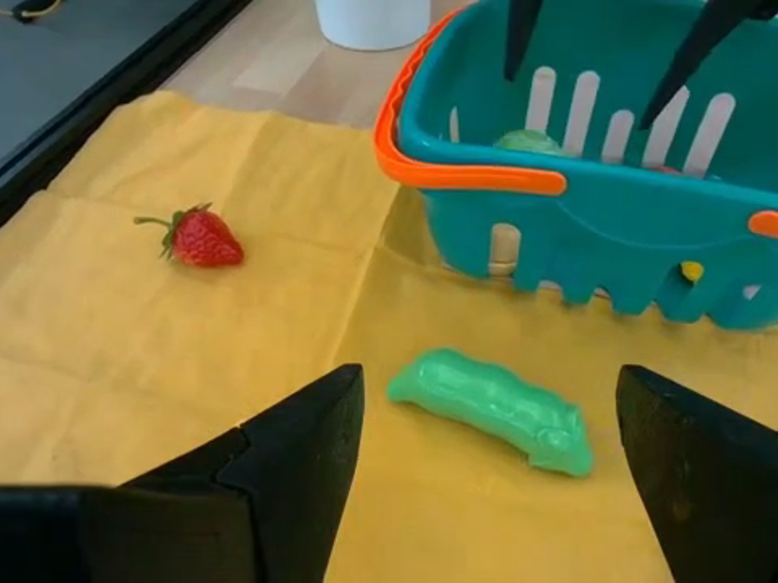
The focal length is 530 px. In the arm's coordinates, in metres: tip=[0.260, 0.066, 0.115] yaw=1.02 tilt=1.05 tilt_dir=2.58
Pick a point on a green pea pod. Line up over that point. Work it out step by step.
Green pea pod: pixel (490, 410)
Spot straight below the gripper: (467, 543)
Error right in the image ~ 0.009 m
Error up in the image ~ 0.046 m
Image right, in the arm's axes = (cos(yaw), sin(yaw)) = (cos(1.02), sin(1.02)) = (0.523, 0.852)
Image up, in the arm's axes = (-sin(yaw), cos(yaw)) = (-0.852, 0.523)
Move = error right * image right + error up * image up = 0.009 * (0.523, 0.852) + 0.046 * (-0.852, 0.523) = (-0.034, 0.032) m
New position = tip + move = (0.260, 0.066) + (-0.034, 0.032) = (0.226, 0.098) m
Length of the move = sqrt((-0.034)**2 + 0.032**2) = 0.047 m
Already lined up (within 0.02 m)? 0.047 >= 0.02, so no
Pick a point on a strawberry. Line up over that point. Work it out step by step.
Strawberry: pixel (201, 242)
Spot straight below the gripper: (467, 543)
Error right in the image ~ -0.135 m
Error up in the image ~ 0.138 m
Image right, in the arm's axes = (cos(yaw), sin(yaw)) = (cos(1.02), sin(1.02)) = (0.523, 0.852)
Image up, in the arm's axes = (-sin(yaw), cos(yaw)) = (-0.852, 0.523)
Move = error right * image right + error up * image up = -0.135 * (0.523, 0.852) + 0.138 * (-0.852, 0.523) = (-0.188, -0.043) m
New position = tip + move = (0.260, 0.066) + (-0.188, -0.043) = (0.072, 0.023) m
Length of the move = sqrt((-0.188)**2 + (-0.043)**2) = 0.193 m
Already lined up (within 0.02 m)? 0.193 >= 0.02, so no
